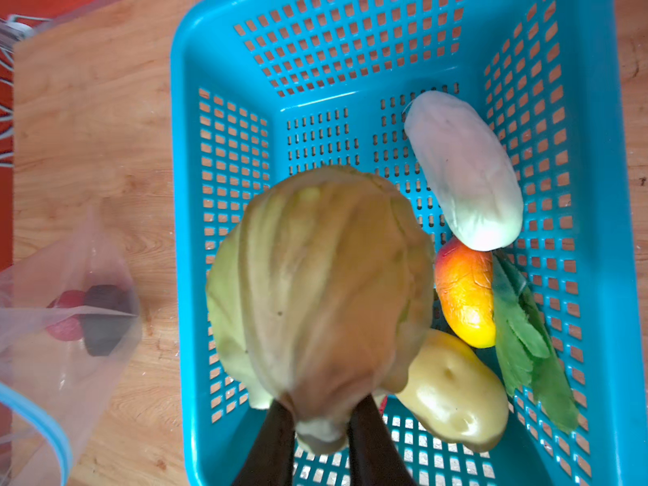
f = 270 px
[INFO] the round green toy cabbage located at x=322, y=273 measured width: 6.3 centimetres
